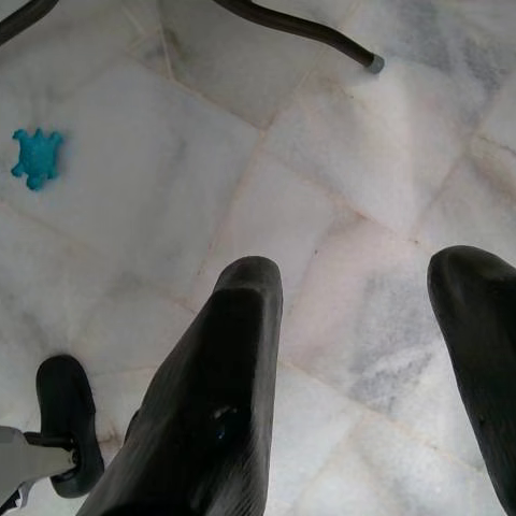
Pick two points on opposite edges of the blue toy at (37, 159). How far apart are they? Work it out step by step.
Physical span ≈ 9.3 cm
Opposite edges: (36, 190), (38, 129)
Span in pixels = √((38 - 36)² + (190 - 129)²) = 61 px
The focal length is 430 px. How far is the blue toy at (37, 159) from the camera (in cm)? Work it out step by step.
Depth = focal length × physical span / span in pixels = 430 × 9.3 / 61 = 65.6 cm
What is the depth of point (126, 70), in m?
0.67
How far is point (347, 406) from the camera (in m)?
0.64
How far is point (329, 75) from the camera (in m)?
0.68
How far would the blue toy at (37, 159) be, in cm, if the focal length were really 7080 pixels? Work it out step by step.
Depth = focal length × physical span / span in pixels = 7080 × 9.3 / 61 = 1079.4 cm
